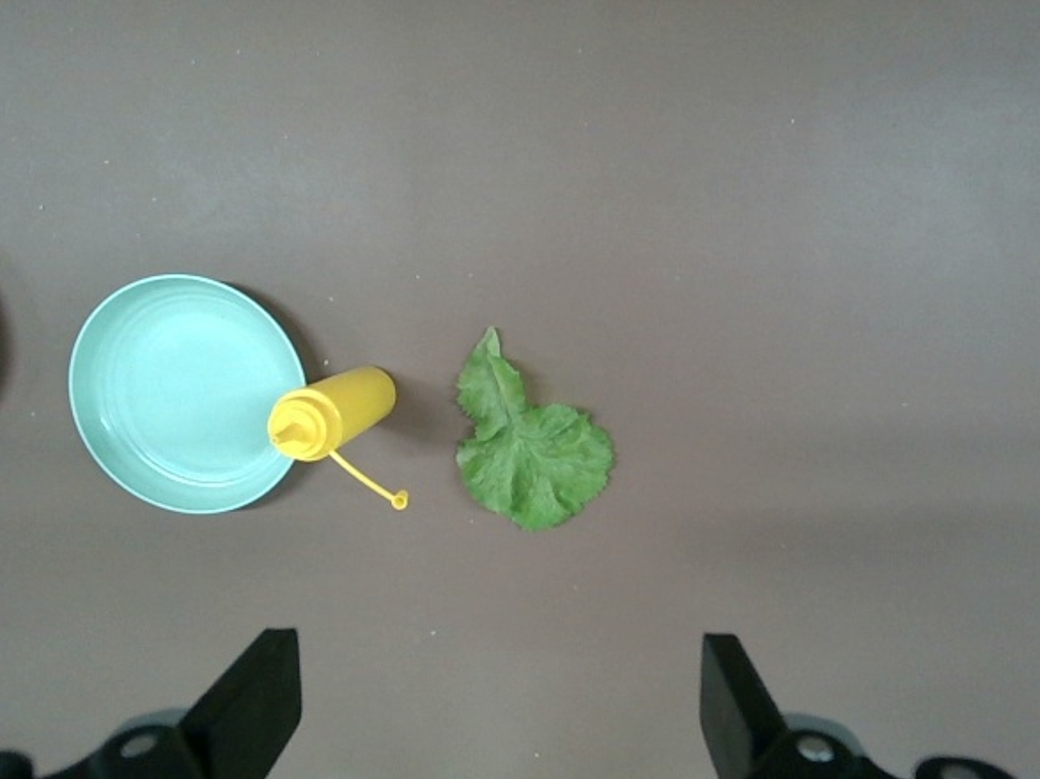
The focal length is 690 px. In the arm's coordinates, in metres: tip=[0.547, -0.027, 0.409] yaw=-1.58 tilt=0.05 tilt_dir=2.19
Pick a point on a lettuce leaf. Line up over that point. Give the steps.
Lettuce leaf: at (532, 455)
Spot straight below the gripper: (555, 398)
Error right in the image: about -0.020 m
Error up in the image: about -0.048 m
Image right, in the arm's axes = (cos(yaw), sin(yaw)) = (cos(-1.58), sin(-1.58)) = (-0.009, -1.000)
Image up, in the arm's axes = (-sin(yaw), cos(yaw)) = (1.000, -0.009)
Move = error right * image right + error up * image up = -0.020 * (-0.009, -1.000) + (-0.048) * (1.000, -0.009) = (-0.048, 0.020) m
Target = tip + move = (0.547, -0.027) + (-0.048, 0.020) = (0.499, -0.007) m
Length of the move = sqrt((-0.048)^2 + 0.020^2) = 0.052 m
Lined up already (within 0.02 m)? 0.052 >= 0.02, so no
